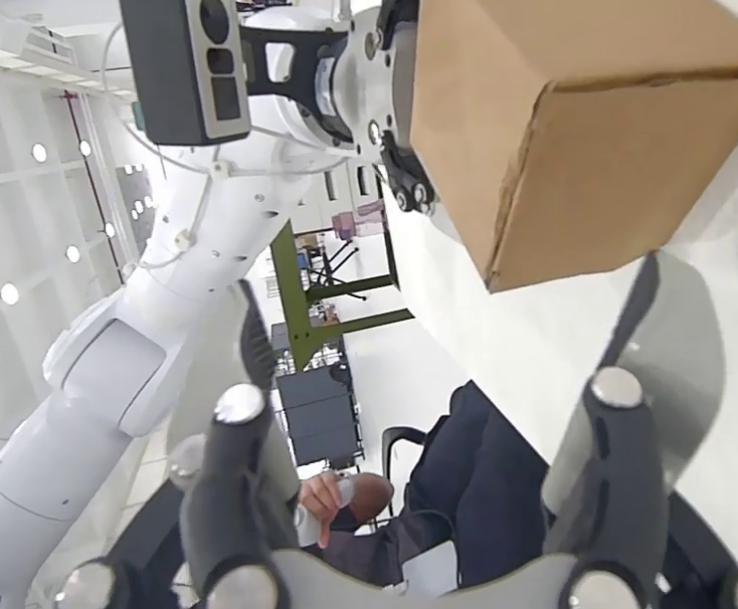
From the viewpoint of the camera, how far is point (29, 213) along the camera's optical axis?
244.01 inches

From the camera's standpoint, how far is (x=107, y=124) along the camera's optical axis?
6966mm

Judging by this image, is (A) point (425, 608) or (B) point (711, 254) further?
(B) point (711, 254)

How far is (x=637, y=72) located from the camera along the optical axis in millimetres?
100

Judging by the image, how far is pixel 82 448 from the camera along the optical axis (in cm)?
44.4

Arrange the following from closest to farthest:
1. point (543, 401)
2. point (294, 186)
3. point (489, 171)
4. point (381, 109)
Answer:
point (489, 171)
point (381, 109)
point (543, 401)
point (294, 186)

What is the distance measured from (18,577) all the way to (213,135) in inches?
17.66

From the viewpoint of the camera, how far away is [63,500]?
44.2cm

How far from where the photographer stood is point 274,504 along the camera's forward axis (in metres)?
0.083

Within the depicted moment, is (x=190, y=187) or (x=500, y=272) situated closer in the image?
(x=500, y=272)

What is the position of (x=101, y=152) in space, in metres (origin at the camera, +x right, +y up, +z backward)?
(-3.768, 2.136, -7.013)

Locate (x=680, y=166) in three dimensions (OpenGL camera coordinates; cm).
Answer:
(9.2, 4.2, -12.9)

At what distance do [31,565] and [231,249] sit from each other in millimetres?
325

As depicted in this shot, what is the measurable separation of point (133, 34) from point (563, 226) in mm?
171

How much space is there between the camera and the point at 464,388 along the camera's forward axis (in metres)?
0.840

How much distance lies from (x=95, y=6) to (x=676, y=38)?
6861 mm

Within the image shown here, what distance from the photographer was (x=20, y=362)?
5650mm

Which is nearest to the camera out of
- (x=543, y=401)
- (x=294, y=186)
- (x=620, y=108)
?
(x=620, y=108)

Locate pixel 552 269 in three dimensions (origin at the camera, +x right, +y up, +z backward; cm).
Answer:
(6.2, 1.2, -16.1)

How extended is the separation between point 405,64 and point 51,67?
24.929 feet

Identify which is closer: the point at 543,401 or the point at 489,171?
the point at 489,171

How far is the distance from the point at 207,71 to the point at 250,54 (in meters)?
0.065

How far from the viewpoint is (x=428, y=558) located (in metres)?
0.770
